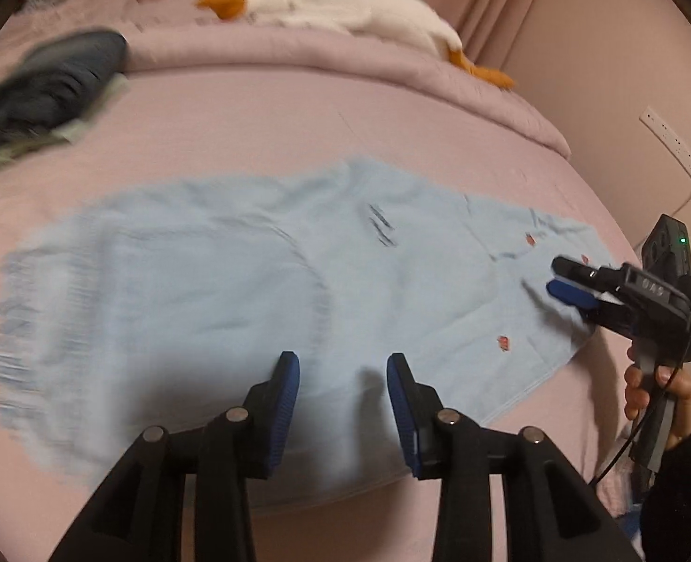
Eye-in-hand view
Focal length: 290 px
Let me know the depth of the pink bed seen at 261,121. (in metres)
~0.263 m
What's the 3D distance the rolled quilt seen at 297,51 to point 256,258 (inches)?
~17.2 in
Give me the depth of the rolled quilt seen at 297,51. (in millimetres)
~376 mm
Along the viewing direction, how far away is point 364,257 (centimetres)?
~18.2 cm
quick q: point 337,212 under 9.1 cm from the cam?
Nope
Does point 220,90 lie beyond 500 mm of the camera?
Nope
